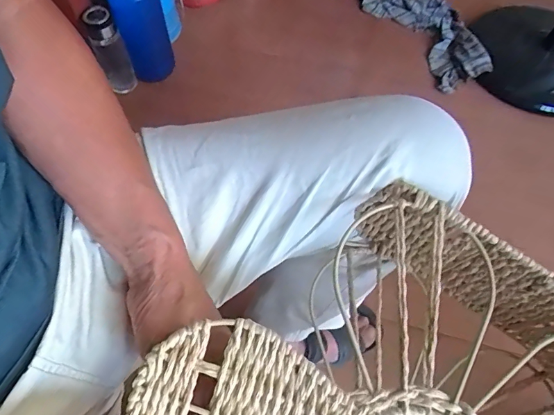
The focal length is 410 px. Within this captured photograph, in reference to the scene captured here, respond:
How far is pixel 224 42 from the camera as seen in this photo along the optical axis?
4.203 feet

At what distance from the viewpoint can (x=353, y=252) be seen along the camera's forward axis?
1.344 feet

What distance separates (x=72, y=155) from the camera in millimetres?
296

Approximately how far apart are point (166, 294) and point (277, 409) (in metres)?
0.11

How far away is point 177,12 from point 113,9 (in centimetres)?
19.2

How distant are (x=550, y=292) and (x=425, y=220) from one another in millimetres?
100

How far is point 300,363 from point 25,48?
0.29 m

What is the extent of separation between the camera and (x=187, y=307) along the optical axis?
0.933ft

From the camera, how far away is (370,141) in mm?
322

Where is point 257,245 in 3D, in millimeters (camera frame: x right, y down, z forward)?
(-17, 32, 341)

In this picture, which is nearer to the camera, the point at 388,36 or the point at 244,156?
the point at 244,156

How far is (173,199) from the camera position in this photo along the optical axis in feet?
1.13

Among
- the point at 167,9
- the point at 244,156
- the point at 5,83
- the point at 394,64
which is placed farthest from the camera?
the point at 394,64

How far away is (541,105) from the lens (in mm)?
1034

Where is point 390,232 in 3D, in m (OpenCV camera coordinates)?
(0.103, 0.023, 0.371)

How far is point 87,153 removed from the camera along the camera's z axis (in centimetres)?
29.9

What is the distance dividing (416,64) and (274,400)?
3.475ft

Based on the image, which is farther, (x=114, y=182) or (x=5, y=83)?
(x=114, y=182)

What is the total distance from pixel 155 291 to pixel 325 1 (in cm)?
123.1

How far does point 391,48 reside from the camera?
1167 millimetres

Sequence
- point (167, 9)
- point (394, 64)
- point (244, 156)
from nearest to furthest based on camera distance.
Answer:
point (244, 156) < point (167, 9) < point (394, 64)

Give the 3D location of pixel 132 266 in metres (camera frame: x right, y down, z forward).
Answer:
(-0.109, 0.044, 0.303)

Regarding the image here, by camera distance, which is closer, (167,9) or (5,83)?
(5,83)
